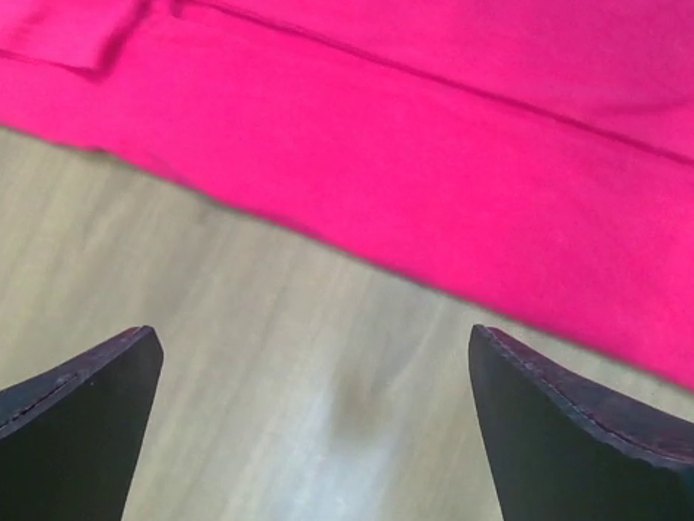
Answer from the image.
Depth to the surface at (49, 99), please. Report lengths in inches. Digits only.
15.9
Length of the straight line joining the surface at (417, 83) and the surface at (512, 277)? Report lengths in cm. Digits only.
13.8
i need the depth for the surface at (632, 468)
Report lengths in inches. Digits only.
2.7
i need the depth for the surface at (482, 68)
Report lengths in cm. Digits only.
36.8
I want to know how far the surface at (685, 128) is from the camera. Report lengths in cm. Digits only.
34.5
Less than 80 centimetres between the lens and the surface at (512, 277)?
yes
